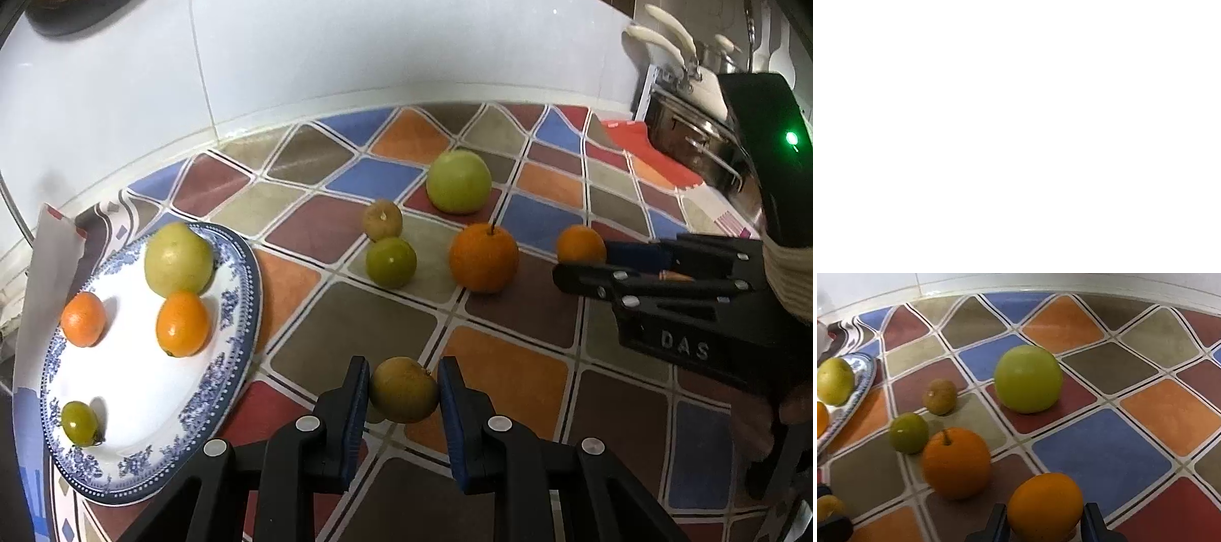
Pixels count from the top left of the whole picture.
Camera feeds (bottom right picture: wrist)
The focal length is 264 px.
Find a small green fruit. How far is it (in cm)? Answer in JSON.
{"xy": [909, 433], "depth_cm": 16.2}
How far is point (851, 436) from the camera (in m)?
0.189
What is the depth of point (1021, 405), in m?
0.181
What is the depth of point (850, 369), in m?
0.211
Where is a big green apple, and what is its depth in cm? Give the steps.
Location: (1027, 379)
Edge pixels: (1028, 344), (1028, 414)
Apparent size = 414 − 344 = 70 px
Actual size ≈ 4.9 cm
Distance = focal length × actual size ÷ apparent size = 264 × 4.9 ÷ 70 = 18.5 cm
